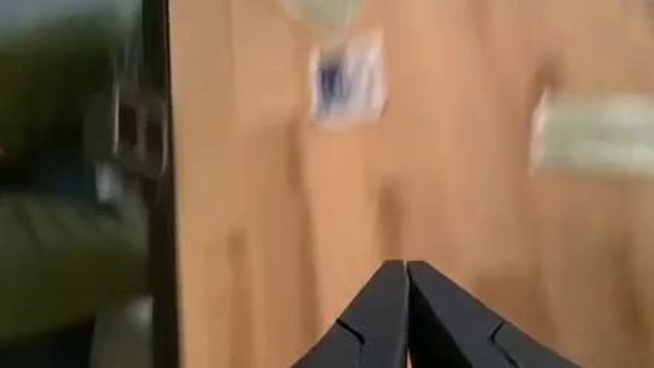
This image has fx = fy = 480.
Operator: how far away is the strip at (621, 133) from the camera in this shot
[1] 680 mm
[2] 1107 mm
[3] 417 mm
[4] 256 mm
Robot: 4
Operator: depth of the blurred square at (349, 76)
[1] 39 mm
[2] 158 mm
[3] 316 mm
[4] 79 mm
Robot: 3
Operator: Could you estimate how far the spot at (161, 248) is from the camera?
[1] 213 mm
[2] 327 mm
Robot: 2
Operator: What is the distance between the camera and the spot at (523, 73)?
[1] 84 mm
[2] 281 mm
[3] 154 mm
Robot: 2
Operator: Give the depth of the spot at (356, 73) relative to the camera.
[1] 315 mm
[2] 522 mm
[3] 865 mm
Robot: 1
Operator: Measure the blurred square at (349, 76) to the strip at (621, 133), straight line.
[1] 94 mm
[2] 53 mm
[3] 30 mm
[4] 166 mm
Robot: 4
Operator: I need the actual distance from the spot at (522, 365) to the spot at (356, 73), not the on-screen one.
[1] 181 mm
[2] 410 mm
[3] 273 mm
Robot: 3
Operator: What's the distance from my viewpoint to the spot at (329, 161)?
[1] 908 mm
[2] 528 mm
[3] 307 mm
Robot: 3
